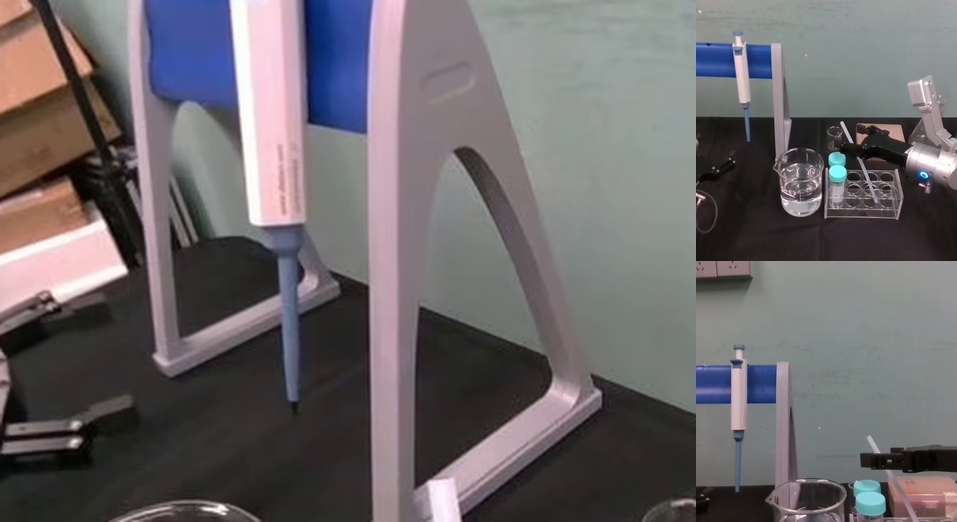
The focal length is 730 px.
which one is more distant pixel (x=180, y=17) or pixel (x=0, y=80)
pixel (x=0, y=80)
Is pixel (x=386, y=109) more remote from the camera than pixel (x=564, y=400)? True or false?
false
Need depth of pixel (x=392, y=318) from the camera.
32.6 cm
Find the depth of pixel (x=662, y=154).
65.4 cm
How far from the camera would you say pixel (x=481, y=379) is?
48.4 cm
